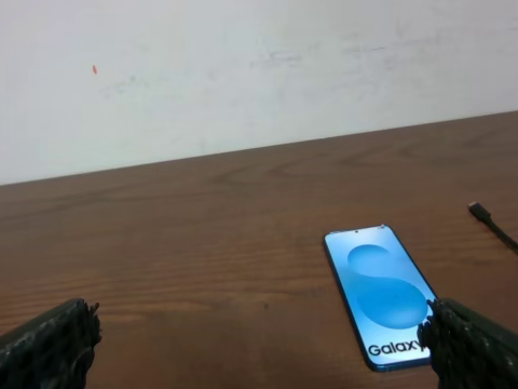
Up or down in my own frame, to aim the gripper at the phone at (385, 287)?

down

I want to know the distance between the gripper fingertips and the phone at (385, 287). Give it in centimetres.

24.8cm

